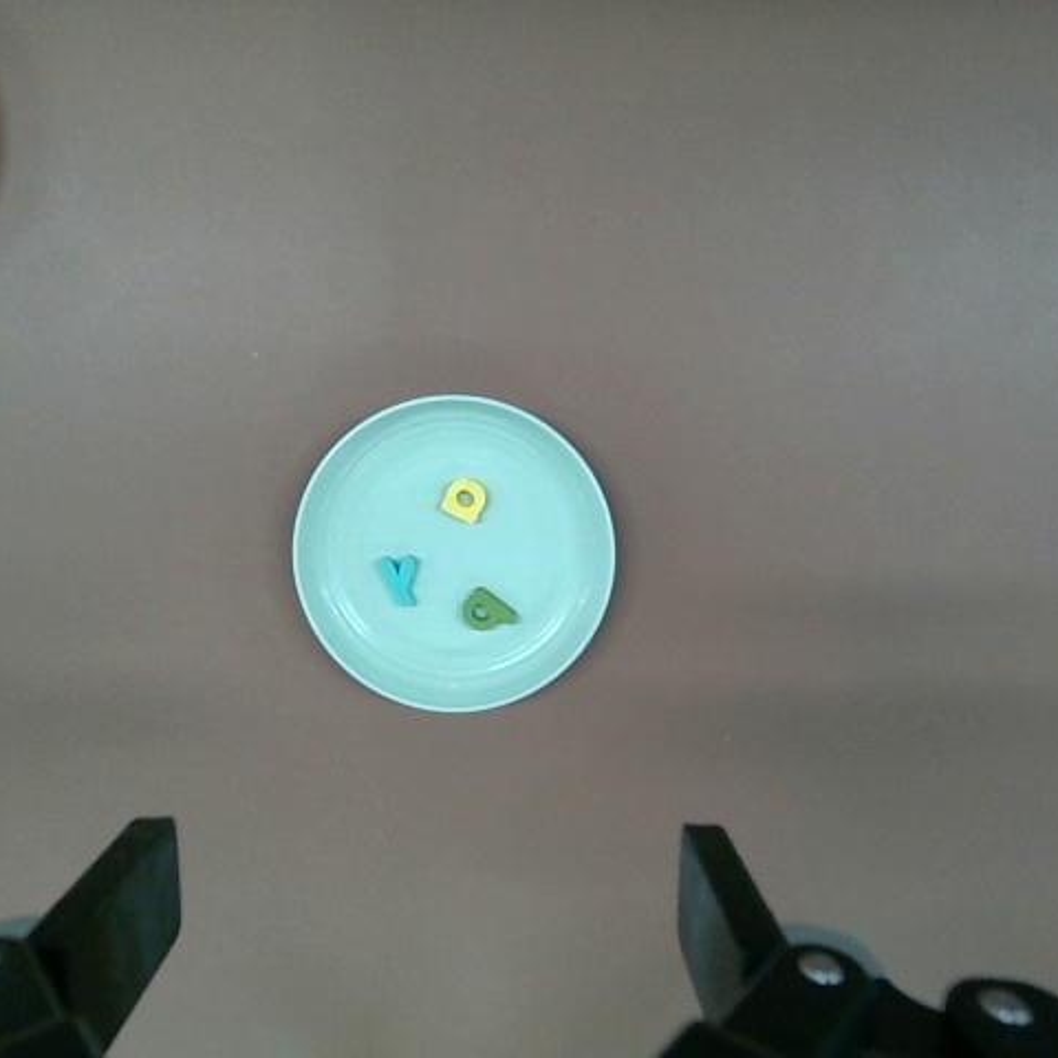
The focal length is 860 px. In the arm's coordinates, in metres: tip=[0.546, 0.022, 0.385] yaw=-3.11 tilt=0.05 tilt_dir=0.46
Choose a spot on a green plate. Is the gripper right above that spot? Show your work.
Green plate: pixel (554, 519)
Spot straight below the gripper: (494, 545)
Error right in the image ~ 0.038 m
Error up in the image ~ 0.017 m
Image right, in the arm's axes = (cos(yaw), sin(yaw)) = (cos(-3.11), sin(-3.11)) = (-1.000, -0.032)
Image up, in the arm's axes = (-sin(yaw), cos(yaw)) = (0.032, -1.000)
Move = error right * image right + error up * image up = 0.038 * (-1.000, -0.032) + 0.017 * (0.032, -1.000) = (-0.037, -0.018) m
Goal = tip + move = (0.546, 0.022) + (-0.037, -0.018) = (0.509, 0.004) m
Distance to move = sqrt((-0.037)**2 + (-0.018)**2) = 0.041 m
Lined up (within 0.02 m)? 0.041 >= 0.02, so no
